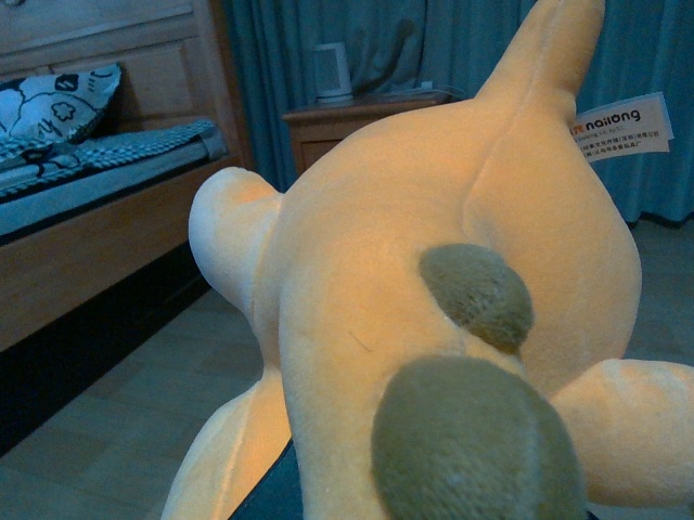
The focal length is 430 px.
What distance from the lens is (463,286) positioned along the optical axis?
67 millimetres

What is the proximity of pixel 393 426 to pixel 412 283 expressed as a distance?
2.2cm

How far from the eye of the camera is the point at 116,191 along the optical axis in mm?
972

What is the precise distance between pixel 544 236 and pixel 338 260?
0.213 ft

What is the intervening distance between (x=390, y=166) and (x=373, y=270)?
0.154 ft

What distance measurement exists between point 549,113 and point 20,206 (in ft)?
3.307

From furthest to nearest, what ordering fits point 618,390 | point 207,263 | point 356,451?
point 207,263
point 618,390
point 356,451

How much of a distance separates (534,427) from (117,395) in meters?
1.130

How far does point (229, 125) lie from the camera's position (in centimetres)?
116.4

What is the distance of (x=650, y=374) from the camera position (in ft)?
0.346

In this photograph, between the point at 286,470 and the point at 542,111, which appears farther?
the point at 542,111

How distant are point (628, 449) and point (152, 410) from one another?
1.009 m

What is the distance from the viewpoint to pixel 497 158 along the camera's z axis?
116 millimetres

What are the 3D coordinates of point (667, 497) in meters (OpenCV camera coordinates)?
(0.073, 0.053, 0.098)

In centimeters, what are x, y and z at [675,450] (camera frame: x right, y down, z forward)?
(7.4, 4.2, 9.6)

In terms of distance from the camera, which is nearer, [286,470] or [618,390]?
[286,470]

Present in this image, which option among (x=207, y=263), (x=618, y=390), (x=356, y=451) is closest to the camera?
(x=356, y=451)

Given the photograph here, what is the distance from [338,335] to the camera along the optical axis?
6.7cm

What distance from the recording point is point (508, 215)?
110 millimetres

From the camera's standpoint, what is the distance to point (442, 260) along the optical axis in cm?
7.0

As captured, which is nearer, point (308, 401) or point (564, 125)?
point (308, 401)

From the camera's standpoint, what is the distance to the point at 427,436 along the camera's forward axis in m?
0.055

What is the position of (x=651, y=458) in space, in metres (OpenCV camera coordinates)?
(0.070, 0.045, 0.098)
